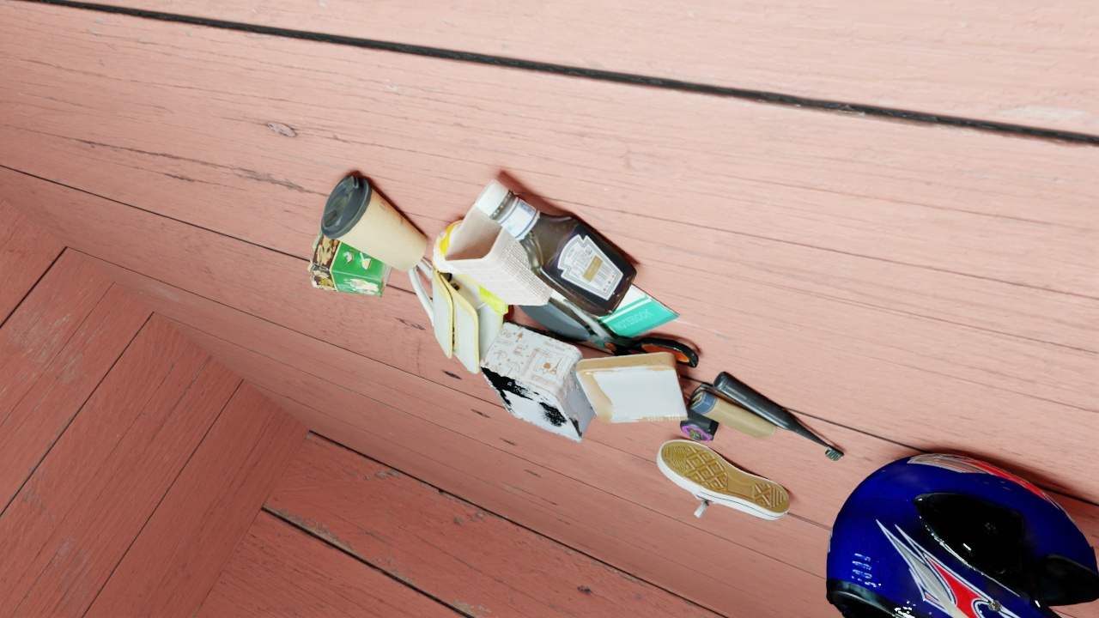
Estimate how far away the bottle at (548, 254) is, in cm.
87.3
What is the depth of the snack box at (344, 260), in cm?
116.9
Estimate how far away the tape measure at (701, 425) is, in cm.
121.5
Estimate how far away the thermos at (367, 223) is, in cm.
106.6
